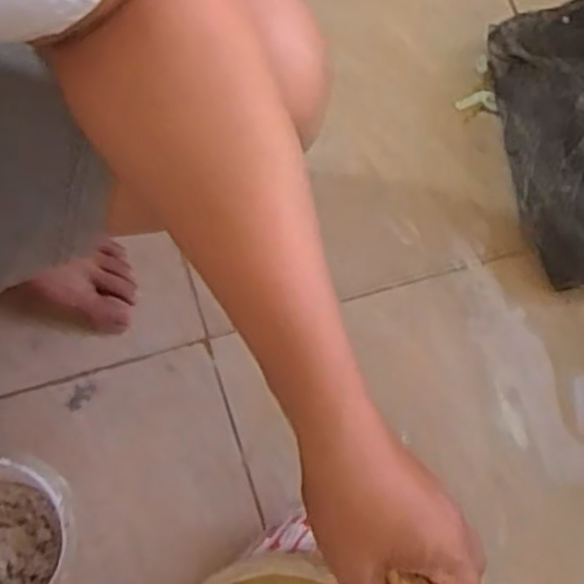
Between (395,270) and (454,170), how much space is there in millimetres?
119

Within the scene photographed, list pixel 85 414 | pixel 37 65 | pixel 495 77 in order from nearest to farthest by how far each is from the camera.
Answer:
pixel 37 65 → pixel 85 414 → pixel 495 77

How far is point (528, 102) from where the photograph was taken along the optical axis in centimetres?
75.5

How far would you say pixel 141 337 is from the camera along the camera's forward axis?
716 millimetres

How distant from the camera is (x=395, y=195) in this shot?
772mm

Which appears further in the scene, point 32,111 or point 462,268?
point 462,268

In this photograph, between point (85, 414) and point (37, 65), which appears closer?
point (37, 65)

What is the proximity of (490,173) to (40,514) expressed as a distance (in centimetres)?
52.7

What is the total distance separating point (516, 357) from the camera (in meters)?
0.734

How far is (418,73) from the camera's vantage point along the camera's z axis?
0.819m

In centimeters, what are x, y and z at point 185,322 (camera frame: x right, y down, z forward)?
(-9.9, 2.9, 71.9)

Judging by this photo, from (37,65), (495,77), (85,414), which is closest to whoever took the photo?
(37,65)

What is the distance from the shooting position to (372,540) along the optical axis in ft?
1.206

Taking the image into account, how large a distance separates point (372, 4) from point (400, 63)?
0.073 metres

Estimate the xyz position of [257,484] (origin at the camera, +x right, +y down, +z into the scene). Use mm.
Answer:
(-31, 168, 671)

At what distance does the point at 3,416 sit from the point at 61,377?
2.46 inches

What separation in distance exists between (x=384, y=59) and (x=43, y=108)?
1.617 ft

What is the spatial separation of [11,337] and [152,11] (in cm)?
47.6

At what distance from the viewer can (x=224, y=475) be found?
26.14 inches

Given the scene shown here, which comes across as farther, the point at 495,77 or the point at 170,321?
the point at 495,77

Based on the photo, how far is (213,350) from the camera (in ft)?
2.350

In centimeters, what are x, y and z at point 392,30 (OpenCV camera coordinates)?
(10.3, -26.9, 82.9)

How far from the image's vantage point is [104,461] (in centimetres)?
67.4
